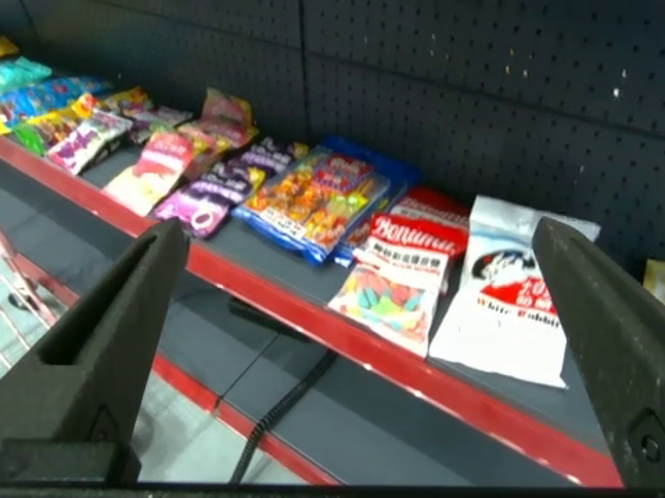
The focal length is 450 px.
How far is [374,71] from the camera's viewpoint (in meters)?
0.644

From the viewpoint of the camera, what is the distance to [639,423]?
8.4 centimetres

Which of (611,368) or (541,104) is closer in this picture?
(611,368)

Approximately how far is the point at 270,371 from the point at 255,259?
0.404m

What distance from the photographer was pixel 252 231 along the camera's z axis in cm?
63.5

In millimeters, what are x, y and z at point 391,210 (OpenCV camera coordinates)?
(83, -54, 650)

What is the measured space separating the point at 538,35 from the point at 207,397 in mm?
831

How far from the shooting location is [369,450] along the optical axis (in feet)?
2.691

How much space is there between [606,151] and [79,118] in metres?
0.886

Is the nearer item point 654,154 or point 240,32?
point 654,154

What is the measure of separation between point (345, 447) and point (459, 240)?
0.473 metres

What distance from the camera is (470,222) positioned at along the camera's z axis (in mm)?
575

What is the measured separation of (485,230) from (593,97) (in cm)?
18.6

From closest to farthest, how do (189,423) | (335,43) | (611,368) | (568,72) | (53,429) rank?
(53,429) < (611,368) < (568,72) < (335,43) < (189,423)

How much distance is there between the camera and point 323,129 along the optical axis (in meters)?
0.762

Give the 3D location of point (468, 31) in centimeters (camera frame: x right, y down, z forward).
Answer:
(16.2, -25.9, 54.5)

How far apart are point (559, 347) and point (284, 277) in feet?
1.048

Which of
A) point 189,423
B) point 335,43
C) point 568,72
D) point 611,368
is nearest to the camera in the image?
point 611,368

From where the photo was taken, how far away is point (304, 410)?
874 mm

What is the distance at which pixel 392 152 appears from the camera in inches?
27.99

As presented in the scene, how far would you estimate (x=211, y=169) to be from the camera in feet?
2.461

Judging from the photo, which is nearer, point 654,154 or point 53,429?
point 53,429

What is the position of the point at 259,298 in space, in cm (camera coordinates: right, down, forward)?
(-9.4, 6.4, 59.3)
